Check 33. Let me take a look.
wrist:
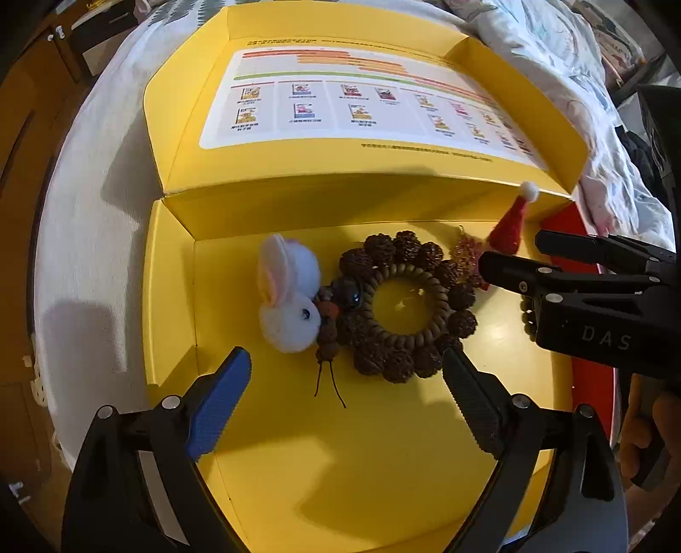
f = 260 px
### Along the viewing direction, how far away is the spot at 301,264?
13 cm

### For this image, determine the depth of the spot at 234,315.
15 cm

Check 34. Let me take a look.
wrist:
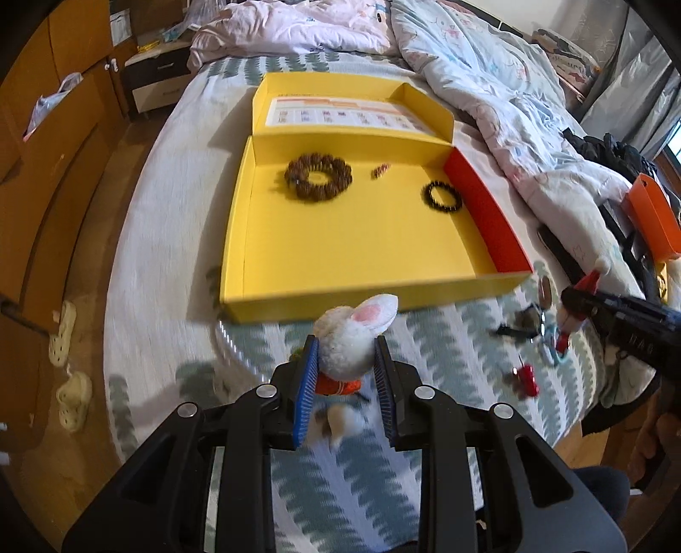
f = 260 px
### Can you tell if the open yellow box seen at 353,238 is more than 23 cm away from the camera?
yes

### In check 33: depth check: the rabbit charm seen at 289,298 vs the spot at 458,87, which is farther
the spot at 458,87

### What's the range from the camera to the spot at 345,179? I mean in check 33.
13 cm

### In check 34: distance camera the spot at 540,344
29 cm

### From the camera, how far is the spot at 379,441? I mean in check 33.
14 cm

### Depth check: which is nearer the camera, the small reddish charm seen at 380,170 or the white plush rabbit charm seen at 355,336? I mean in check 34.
the white plush rabbit charm

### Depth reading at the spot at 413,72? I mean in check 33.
20 cm

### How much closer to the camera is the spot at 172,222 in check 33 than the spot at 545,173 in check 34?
25 cm

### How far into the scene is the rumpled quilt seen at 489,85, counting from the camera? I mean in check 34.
66 cm

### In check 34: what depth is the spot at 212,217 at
30 cm

